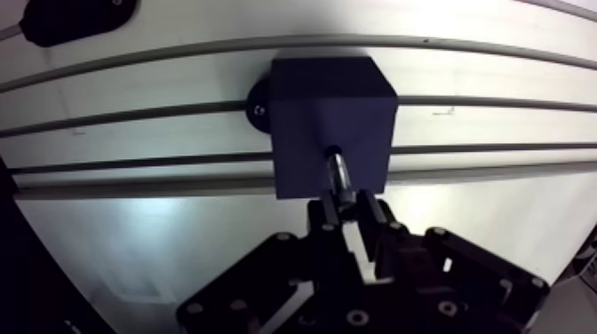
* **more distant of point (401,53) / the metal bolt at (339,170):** point (401,53)
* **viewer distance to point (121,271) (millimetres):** 385
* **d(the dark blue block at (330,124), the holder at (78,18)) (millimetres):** 199
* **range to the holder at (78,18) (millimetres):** 200
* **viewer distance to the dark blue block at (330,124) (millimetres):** 196
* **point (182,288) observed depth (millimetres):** 404
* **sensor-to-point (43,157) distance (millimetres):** 289
